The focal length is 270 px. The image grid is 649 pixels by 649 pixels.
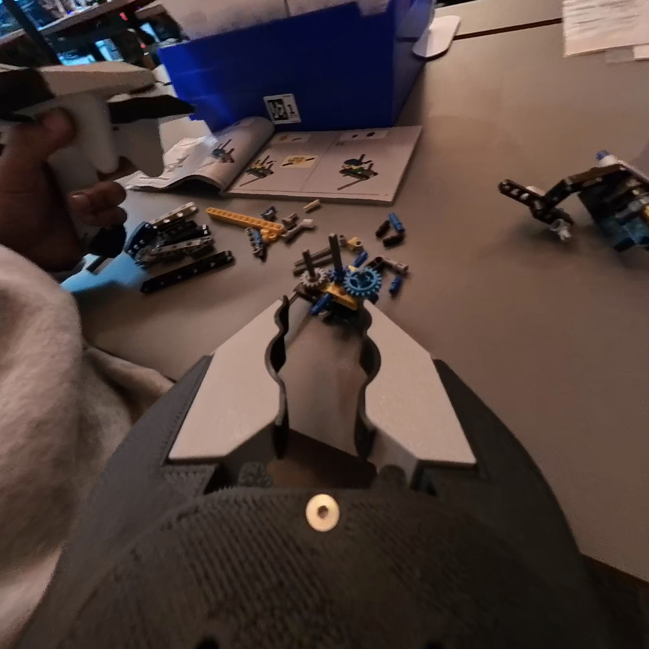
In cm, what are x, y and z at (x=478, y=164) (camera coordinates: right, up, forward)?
(13.8, 14.3, 24.3)

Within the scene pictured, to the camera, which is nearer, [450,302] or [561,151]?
[450,302]

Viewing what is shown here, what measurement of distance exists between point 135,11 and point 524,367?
2969mm

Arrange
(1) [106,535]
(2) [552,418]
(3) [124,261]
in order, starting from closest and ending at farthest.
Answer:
(1) [106,535], (2) [552,418], (3) [124,261]

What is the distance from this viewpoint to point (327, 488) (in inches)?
5.52

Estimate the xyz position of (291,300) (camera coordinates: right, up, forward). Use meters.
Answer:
(-0.024, 0.018, 0.199)

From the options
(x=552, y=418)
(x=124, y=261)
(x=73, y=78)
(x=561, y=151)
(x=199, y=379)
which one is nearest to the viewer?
(x=199, y=379)

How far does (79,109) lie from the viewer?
18.8cm

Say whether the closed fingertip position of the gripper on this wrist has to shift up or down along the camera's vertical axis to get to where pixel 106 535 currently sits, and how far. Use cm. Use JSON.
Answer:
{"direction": "down", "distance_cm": 5.3}

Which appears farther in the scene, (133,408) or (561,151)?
(561,151)

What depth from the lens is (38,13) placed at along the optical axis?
2.603 metres

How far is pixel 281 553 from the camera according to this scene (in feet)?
0.147

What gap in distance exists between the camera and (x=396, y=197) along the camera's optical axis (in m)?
0.245

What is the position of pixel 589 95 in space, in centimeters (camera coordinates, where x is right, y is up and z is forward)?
(25.2, 21.9, 25.9)

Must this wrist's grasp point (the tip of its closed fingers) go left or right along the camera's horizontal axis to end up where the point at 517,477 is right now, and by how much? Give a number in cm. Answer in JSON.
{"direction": "right", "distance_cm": 4.2}

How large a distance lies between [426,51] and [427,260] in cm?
37.7

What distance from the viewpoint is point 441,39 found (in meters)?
0.407

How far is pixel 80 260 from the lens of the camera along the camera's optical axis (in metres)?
0.266

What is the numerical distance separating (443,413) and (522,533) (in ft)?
0.090

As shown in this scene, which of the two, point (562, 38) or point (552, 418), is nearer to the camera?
point (552, 418)

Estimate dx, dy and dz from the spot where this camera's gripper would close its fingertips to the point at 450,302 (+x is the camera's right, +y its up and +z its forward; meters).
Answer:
(0.082, 0.000, 0.024)

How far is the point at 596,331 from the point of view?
5.81 inches

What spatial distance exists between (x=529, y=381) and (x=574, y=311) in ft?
0.177

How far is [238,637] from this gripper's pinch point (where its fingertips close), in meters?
0.129

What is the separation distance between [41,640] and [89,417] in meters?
0.144

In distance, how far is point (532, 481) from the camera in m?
0.059

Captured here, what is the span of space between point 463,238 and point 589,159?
12.7 centimetres
